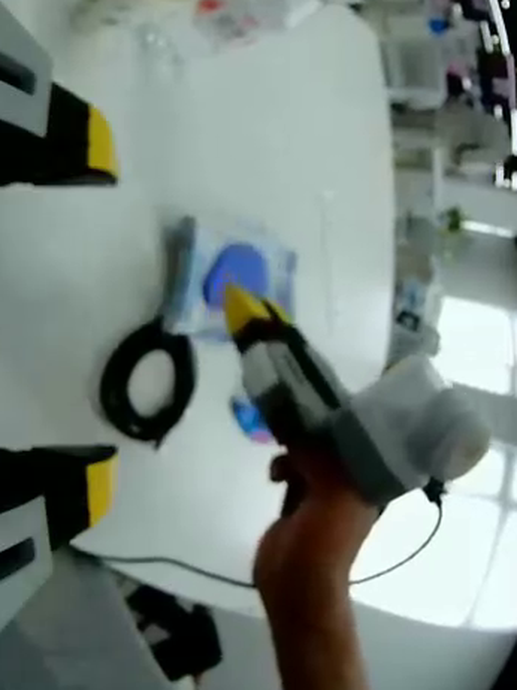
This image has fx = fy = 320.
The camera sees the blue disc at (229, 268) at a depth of 31cm.
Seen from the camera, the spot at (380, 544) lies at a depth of 191cm.
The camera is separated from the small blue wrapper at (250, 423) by 44cm.
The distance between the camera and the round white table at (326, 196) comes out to 48cm.
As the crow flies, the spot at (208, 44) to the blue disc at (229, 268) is 21cm.
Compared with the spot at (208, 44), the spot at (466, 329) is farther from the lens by 330cm.
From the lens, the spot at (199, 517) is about 41cm away.
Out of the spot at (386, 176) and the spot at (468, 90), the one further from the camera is the spot at (468, 90).
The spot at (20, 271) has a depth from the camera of 16cm.
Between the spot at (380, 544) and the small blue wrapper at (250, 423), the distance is 224cm.
